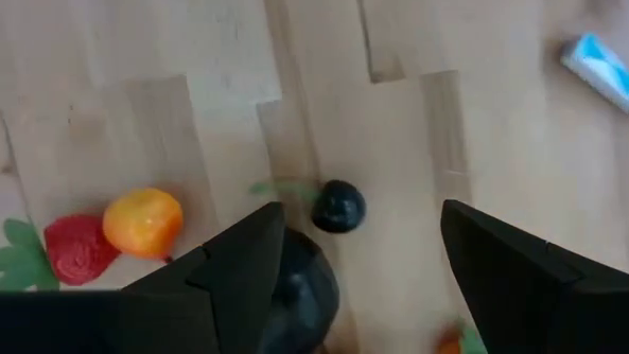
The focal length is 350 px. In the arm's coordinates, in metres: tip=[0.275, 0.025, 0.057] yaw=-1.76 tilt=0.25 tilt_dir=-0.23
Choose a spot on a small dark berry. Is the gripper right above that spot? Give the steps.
Small dark berry: pixel (337, 206)
Going straight down, the gripper lands at: (359, 190)
Gap right in the image ≈ -0.010 m
Gap up in the image ≈ -0.006 m
Image right, in the arm's axes = (cos(yaw), sin(yaw)) = (cos(-1.76), sin(-1.76)) = (-0.188, -0.982)
Image up, in the arm's axes = (-sin(yaw), cos(yaw)) = (0.982, -0.188)
Move = gap right × image right + gap up × image up = -0.010 × (-0.188, -0.982) + (-0.006) × (0.982, -0.188) = (-0.004, 0.011) m
New position = tip + move = (0.275, 0.025) + (-0.004, 0.011) = (0.271, 0.036) m
Length of the move = √((-0.004)² + 0.011²) = 0.012 m
Lined up (within 0.02 m)? 0.012 < 0.02, so yes
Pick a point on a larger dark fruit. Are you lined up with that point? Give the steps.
Larger dark fruit: pixel (302, 291)
Going straight down, the gripper lands at: (359, 190)
Gap right in the image ≈ -0.024 m
Gap up in the image ≈ -0.040 m
Image right, in the arm's axes = (cos(yaw), sin(yaw)) = (cos(-1.76), sin(-1.76)) = (-0.188, -0.982)
Image up, in the arm's axes = (-sin(yaw), cos(yaw)) = (0.982, -0.188)
Move = gap right × image right + gap up × image up = -0.024 × (-0.188, -0.982) + (-0.040) × (0.982, -0.188) = (-0.035, 0.031) m
New position = tip + move = (0.275, 0.025) + (-0.035, 0.031) = (0.240, 0.056) m
Length of the move = √((-0.035)² + 0.031²) = 0.047 m
Lined up (within 0.02 m)? 0.047 ≥ 0.02, so no
